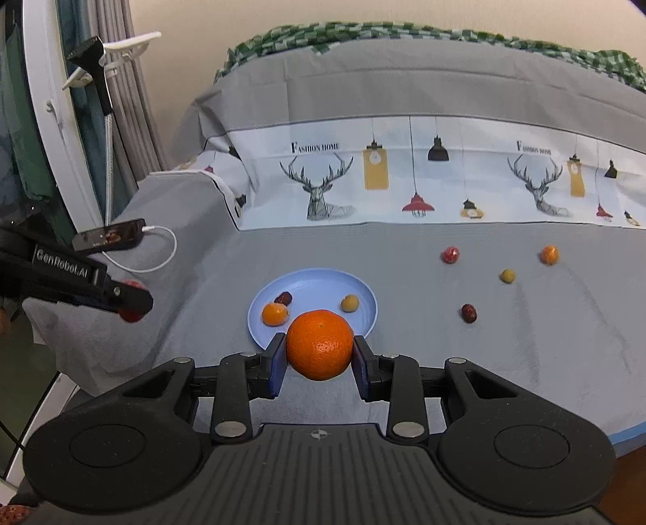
How much distance separates the camera from the mandarin seen at 320,344?
[a] 4.8 inches
[b] 1.1 inches
[c] 10.4 inches
[d] 2.3 inches
-> a
Find the true width of the mandarin seen at 320,344.
[a] 1.1 inches
[b] 0.1 inches
[c] 0.5 inches
[d] 0.3 inches
-> a
How much distance lies between the mandarin seen at 320,344 and the printed cloth seen at 315,148, point to point?
[a] 19.4 inches
[b] 13.3 inches
[c] 28.4 inches
-> c
The blue plate seen at 363,299 is how far from the camera?
[a] 18.8 inches
[b] 10.5 inches
-> a
